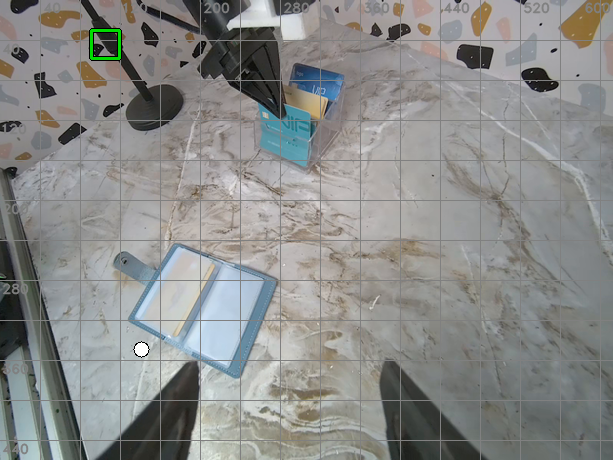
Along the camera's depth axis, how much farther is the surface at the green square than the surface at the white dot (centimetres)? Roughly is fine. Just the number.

10

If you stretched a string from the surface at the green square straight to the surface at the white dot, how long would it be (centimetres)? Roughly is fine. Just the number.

44

